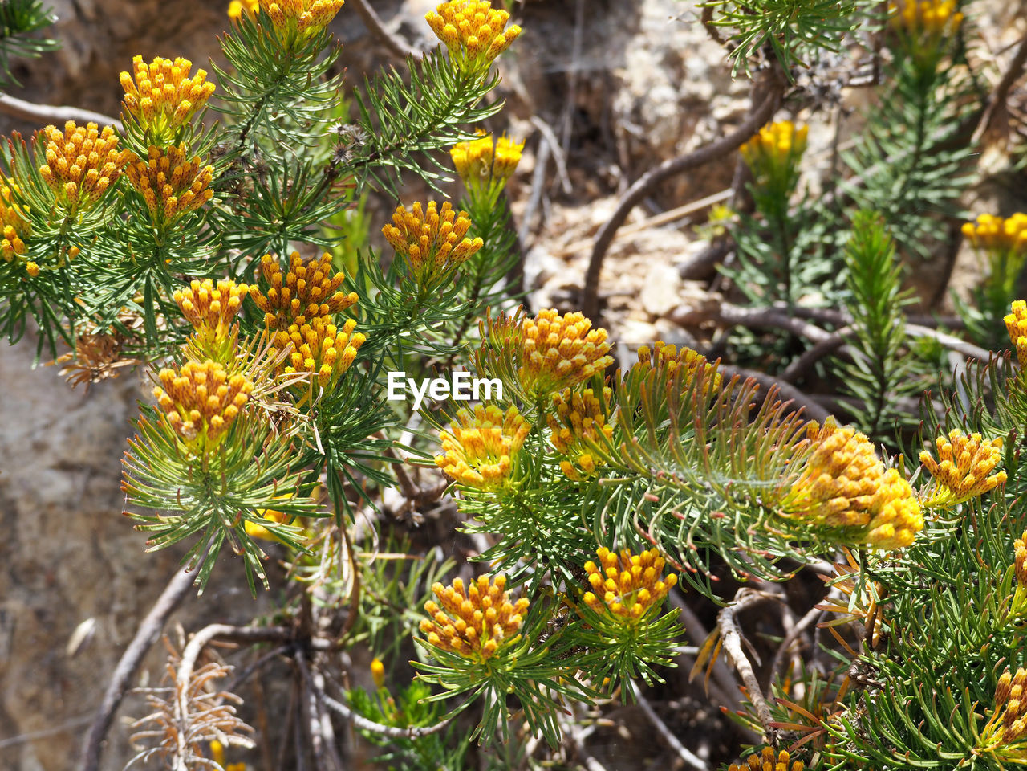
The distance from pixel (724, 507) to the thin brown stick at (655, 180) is 8.8 inches.
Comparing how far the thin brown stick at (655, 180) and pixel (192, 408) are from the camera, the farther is the thin brown stick at (655, 180).
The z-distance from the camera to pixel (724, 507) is 8.8 inches.
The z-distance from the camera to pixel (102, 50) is 18.5 inches.
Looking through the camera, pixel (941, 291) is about 19.3 inches away.
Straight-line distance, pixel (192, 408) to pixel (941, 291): 15.0 inches.
